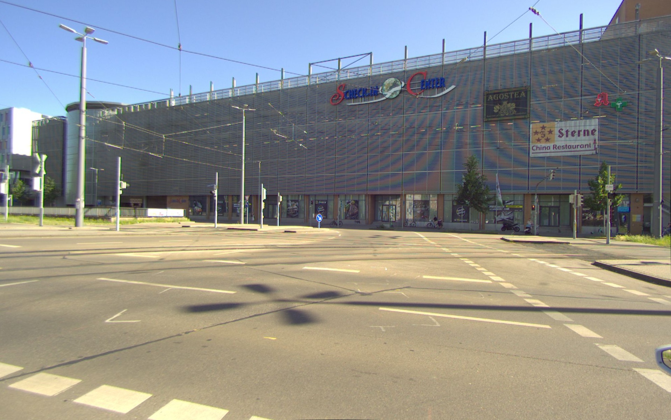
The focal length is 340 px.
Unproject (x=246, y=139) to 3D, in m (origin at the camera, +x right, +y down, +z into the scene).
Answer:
(-16.10, -12.40, 60.80)

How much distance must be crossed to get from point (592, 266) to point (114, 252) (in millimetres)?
13873

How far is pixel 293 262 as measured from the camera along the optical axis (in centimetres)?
912

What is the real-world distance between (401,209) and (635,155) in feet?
90.6

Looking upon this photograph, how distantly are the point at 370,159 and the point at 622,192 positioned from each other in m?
31.0

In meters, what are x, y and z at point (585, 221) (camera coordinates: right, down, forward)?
(29.80, 0.96, 41.38)

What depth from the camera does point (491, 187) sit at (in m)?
45.0

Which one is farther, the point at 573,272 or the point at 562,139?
the point at 562,139

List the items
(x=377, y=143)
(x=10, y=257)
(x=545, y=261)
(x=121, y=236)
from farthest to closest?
(x=377, y=143) → (x=121, y=236) → (x=545, y=261) → (x=10, y=257)

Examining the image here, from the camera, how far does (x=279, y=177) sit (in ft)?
192

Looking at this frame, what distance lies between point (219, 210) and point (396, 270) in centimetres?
6053

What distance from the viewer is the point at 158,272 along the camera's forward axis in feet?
23.7

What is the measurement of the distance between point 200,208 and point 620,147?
64.9 m

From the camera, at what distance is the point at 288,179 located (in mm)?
57459

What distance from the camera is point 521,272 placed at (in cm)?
855

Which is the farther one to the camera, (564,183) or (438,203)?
(438,203)

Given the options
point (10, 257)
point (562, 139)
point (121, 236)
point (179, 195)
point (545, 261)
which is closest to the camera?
point (10, 257)

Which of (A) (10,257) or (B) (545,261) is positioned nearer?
(A) (10,257)

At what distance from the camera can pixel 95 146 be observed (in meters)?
78.5

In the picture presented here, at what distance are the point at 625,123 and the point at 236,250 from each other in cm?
4753

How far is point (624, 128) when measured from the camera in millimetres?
39446

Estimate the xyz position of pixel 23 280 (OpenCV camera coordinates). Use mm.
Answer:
(-5580, 1164, 6096)

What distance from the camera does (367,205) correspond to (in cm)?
5247
